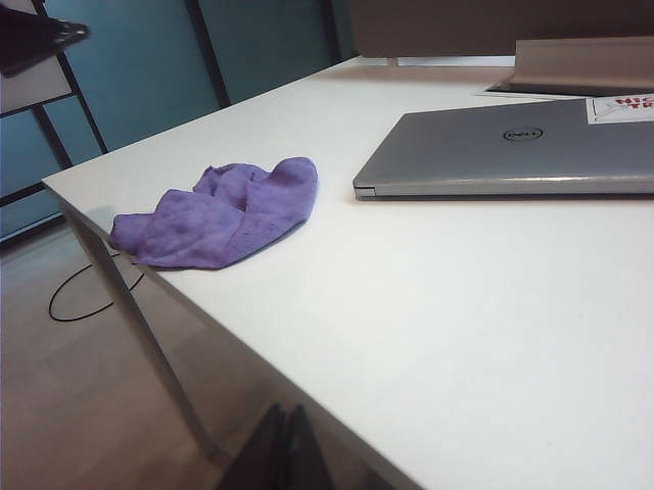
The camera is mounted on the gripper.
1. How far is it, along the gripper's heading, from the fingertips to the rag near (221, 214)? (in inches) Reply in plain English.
14.2 inches ahead.
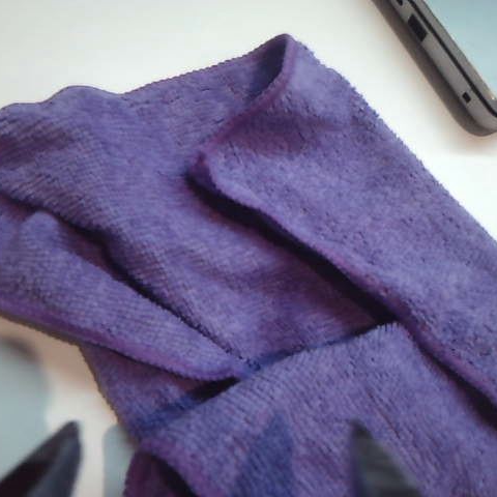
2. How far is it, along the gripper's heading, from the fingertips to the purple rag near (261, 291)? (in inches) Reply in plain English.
3.0 inches ahead.
